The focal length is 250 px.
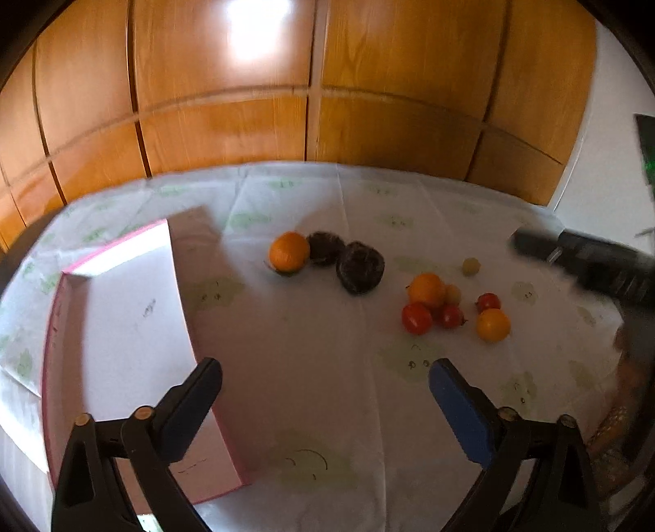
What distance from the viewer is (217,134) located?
40.6 centimetres

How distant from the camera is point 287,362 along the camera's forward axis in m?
0.194

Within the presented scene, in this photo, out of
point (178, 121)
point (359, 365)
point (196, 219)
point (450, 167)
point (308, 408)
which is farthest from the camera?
point (450, 167)

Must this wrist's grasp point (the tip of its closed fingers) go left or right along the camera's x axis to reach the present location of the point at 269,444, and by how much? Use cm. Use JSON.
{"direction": "left", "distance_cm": 3.9}

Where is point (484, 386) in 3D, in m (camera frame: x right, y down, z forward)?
(0.150, 0.096, 0.189)

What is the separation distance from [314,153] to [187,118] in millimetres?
281

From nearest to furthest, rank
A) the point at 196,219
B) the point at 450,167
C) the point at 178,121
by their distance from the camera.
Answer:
the point at 196,219, the point at 178,121, the point at 450,167

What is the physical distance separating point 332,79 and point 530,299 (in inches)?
19.54

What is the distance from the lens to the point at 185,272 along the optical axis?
24.7 centimetres

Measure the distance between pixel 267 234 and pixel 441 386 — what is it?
0.859 ft

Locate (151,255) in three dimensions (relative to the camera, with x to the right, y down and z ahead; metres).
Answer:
(-0.217, -0.037, 0.258)

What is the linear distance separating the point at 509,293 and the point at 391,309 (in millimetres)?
192

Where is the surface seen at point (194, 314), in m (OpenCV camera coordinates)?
(-0.124, 0.028, 0.214)

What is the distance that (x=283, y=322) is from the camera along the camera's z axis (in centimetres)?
21.9

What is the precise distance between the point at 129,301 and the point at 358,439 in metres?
0.259

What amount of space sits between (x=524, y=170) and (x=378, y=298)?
631 millimetres

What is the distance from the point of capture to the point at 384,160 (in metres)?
0.483

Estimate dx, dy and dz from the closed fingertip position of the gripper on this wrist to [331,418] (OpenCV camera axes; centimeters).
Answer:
(0.4, 6.3, 3.5)

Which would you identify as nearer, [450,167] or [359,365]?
[359,365]

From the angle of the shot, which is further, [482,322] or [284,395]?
[482,322]

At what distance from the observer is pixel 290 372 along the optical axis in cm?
18.9

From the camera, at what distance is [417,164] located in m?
0.488

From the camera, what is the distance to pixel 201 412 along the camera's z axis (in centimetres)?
8.0

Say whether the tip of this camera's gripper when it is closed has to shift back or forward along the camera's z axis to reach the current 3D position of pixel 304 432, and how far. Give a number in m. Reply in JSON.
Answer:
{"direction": "forward", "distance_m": 0.026}

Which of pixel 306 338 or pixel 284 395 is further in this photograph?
pixel 306 338

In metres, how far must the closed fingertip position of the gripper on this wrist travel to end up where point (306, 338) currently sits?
0.083

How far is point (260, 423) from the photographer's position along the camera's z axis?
15.8cm
